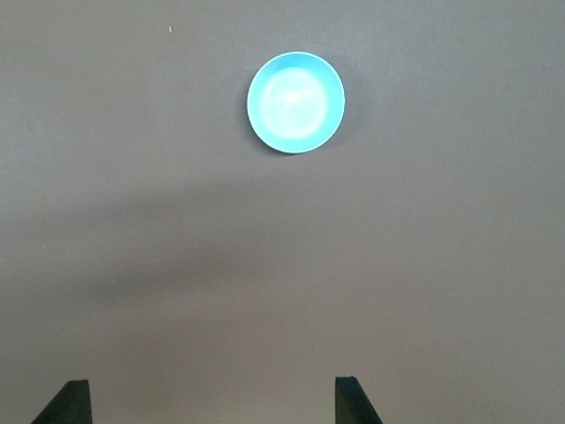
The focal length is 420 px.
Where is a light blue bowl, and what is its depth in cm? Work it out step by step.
Position in the image: (296, 94)
Endpoints: (296, 52), (296, 152)
Span in the image = 152 - 52 = 100 px
True span ≈ 12.4 cm
Depth = focal length * true span / span in the image = 420 * 12.4 / 100 = 52.1 cm
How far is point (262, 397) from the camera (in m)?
0.664
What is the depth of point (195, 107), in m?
0.553
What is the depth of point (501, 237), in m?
0.579
